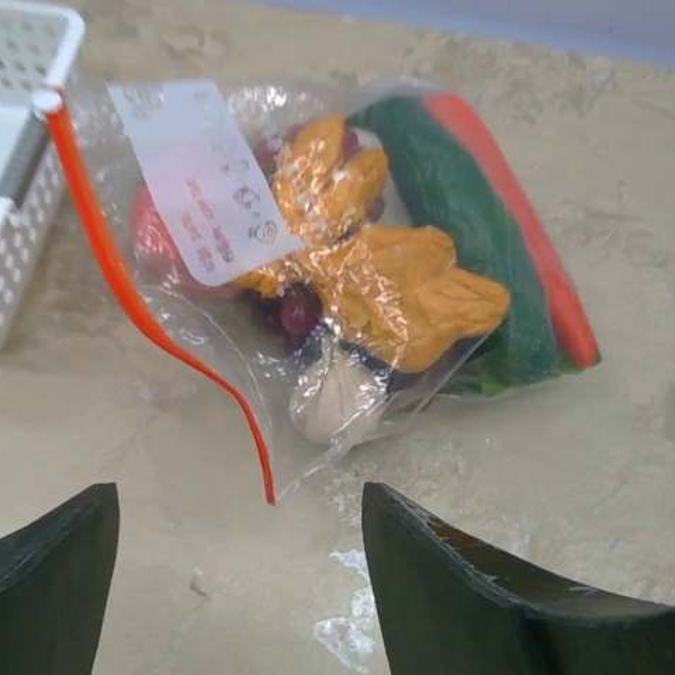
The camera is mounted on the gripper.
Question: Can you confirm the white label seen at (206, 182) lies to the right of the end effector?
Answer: no

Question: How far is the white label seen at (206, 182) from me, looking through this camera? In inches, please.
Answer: around 11.3 in

